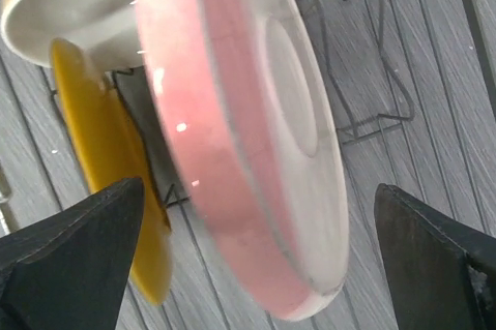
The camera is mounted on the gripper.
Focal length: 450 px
From the camera's view, is the small yellow plate at (105, 136) to the left of my hand?
[A] Yes
[B] No
Answer: A
Would the gripper's fingertips need to travel more than 0.02 m in a straight line to reach the large pink-and-cream plate at (233, 71)?
[A] No
[B] Yes
Answer: B
Can you tell me whether moving the gripper 0.02 m forward would bring its fingertips beyond the small yellow plate at (105, 136)?
[A] No
[B] Yes
Answer: A
